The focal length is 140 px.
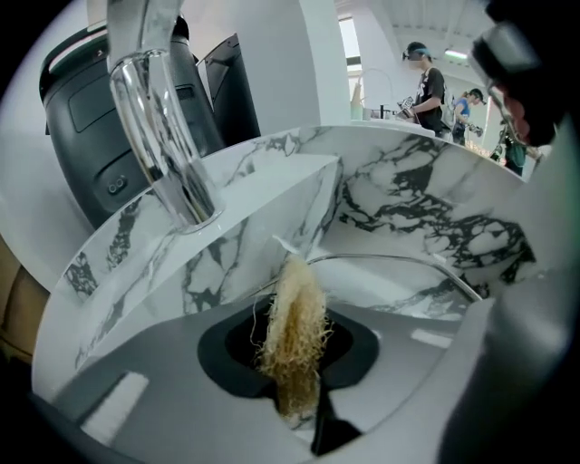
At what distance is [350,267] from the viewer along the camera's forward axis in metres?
0.18

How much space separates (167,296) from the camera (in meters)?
0.07

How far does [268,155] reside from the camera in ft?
0.58

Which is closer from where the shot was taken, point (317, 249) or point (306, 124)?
point (317, 249)

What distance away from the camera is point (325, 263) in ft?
0.66

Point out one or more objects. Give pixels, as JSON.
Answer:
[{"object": "glass pot lid", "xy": [400, 264]}, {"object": "sink", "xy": [427, 208]}, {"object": "loofah scrubber", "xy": [292, 316]}]

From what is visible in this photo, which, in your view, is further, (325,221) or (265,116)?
(265,116)

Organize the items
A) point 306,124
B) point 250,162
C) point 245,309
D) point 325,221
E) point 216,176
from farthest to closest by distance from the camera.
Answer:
point 306,124 → point 325,221 → point 250,162 → point 216,176 → point 245,309

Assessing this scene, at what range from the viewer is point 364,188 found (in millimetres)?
187

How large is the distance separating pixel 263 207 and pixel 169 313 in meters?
0.11

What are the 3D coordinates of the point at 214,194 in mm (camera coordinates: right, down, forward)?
(-61, -30, 106)

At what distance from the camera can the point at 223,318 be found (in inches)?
2.74

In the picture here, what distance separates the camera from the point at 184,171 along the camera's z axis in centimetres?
7.9

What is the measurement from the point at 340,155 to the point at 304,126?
0.20 m

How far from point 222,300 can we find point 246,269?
36mm

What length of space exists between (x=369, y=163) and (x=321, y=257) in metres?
0.15

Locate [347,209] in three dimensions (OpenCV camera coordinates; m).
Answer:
(0.110, -0.037, 0.234)

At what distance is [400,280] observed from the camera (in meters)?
0.15
